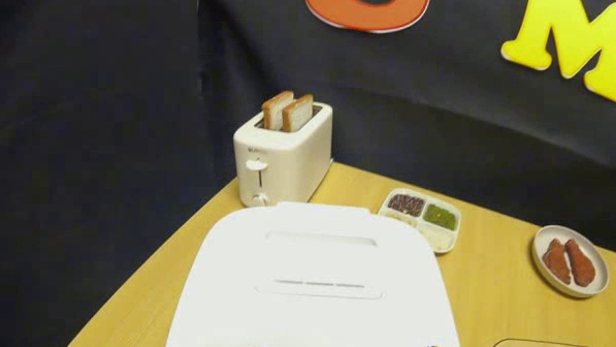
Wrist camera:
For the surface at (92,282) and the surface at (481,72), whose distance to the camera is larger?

surface at (92,282)

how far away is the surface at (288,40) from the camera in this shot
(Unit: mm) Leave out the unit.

705

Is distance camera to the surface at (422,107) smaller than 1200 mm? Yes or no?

Yes.

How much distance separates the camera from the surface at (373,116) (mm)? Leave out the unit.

721

